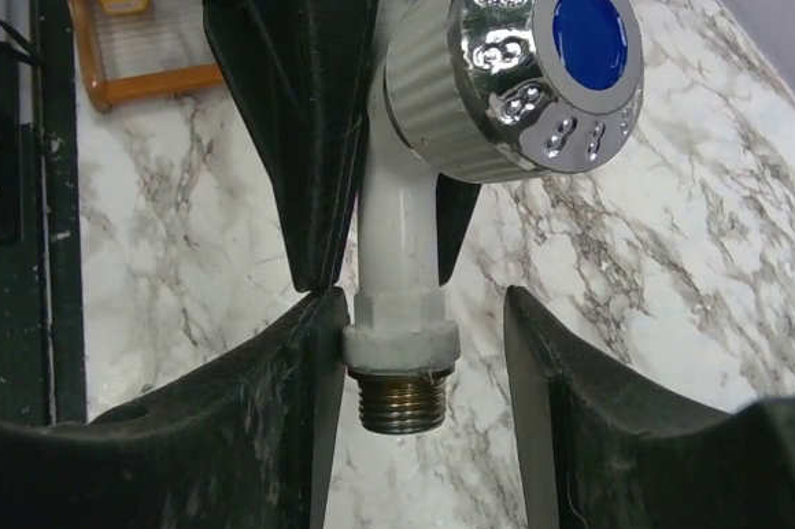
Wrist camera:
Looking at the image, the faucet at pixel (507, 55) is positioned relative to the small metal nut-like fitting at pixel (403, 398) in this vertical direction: up.
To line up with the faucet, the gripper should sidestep right.
